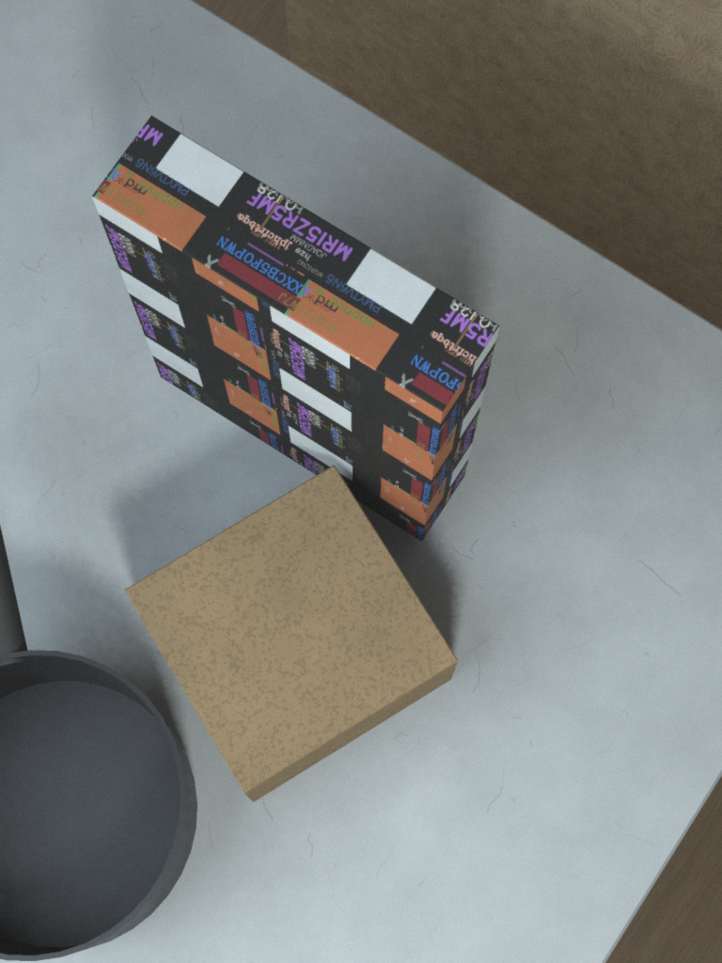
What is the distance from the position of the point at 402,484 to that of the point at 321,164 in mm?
278

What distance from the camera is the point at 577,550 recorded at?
1072 mm

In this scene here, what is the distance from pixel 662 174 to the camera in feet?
5.34

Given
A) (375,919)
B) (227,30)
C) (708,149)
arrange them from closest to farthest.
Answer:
(375,919)
(227,30)
(708,149)

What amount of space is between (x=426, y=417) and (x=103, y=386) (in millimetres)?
346

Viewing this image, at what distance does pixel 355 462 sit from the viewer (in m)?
0.99

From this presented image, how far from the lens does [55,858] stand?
102.2 centimetres

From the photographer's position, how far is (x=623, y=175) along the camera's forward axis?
66.01 inches

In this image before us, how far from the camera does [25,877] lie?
1.02 meters

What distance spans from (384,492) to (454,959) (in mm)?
281

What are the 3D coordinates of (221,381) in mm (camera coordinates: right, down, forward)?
(-83, -59, 1008)

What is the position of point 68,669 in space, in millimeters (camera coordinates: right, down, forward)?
(-173, 111, 1004)

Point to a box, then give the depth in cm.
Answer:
(292, 633), 97.6 cm

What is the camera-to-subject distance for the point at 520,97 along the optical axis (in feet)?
5.47

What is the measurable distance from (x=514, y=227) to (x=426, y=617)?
0.969ft

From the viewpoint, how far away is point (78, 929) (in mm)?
1012

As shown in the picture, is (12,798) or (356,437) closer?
(356,437)
